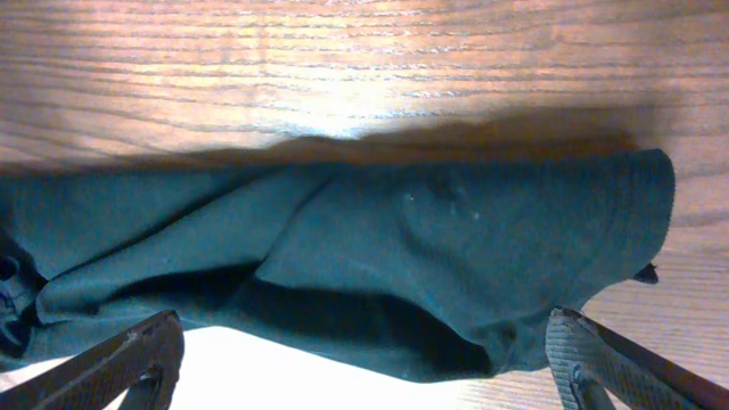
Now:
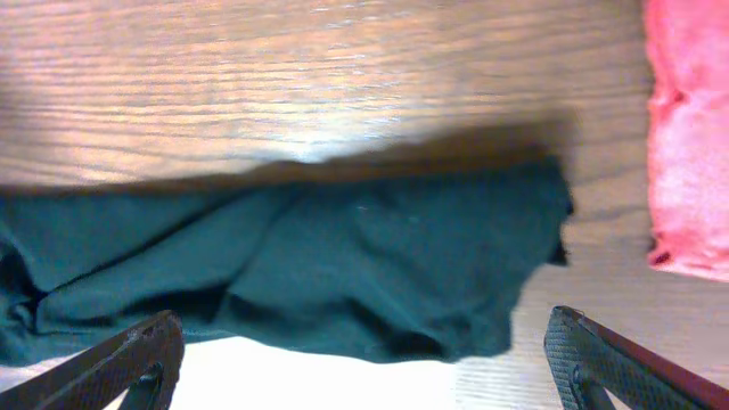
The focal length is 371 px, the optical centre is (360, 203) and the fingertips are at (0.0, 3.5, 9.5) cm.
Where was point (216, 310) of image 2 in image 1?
[230, 305]
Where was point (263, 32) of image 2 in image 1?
out of view
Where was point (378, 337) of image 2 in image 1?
[412, 345]
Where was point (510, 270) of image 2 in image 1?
[581, 281]
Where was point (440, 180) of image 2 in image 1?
[510, 170]
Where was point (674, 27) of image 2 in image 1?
out of view
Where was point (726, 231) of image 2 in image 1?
out of view
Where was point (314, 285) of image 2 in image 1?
[345, 284]
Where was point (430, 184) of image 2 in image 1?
[499, 175]
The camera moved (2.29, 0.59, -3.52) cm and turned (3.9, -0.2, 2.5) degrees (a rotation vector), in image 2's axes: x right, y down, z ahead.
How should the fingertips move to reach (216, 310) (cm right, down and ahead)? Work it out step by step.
Same point in image 1: (230, 305)
Lens distortion: small
Corrected for the turn = (230, 305) rotated by (-3.9, 0.2, -2.5) degrees = (234, 338)
Parallax in y = 338 - 310 = 28 px
Pixels from centre = 338 - 203 = 135 px
Depth = (focal length × move down - pixels from centre × move ahead) / parallax = (371 × 0.59 - 135 × (-3.52)) / 28 = (218.89 - (-475.2)) / 28 = 694.09 / 28 = 24.8 cm
Right of the camera = (x - centre x) × depth / focal length = (216 - 360) × 24.8 / 371 = -9.6 cm
Down from the camera = (y - centre y) × depth / focal length = (310 - 203) × 24.8 / 371 = 7.2 cm
From the fingertips = (right, down, depth) - fingertips = (-9.6, 7.2, 24.8) - (0.0, 3.5, 9.5) = (-9.6, 3.7, 15.3) cm
If I closed now, would that point be between the fingertips? no
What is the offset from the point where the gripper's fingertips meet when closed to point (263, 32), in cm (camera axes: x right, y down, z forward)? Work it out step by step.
Same point in image 1: out of view, so can't triangulate
Estimated depth ≈ 22.4 cm
Right of the camera = (x - centre x) × depth / focal length = (263 - 360) × 22.4 / 371 = -5.9 cm
Down from the camera = (y - centre y) × depth / focal length = (32 - 203) × 22.4 / 371 = -10.3 cm
From the fingertips = (right, down, depth) - fingertips = (-5.9, -10.3, 22.4) - (0.0, 3.5, 9.5) = (-5.9, -13.8, 12.9) cm
If I closed now, would that point be between the fingertips? no
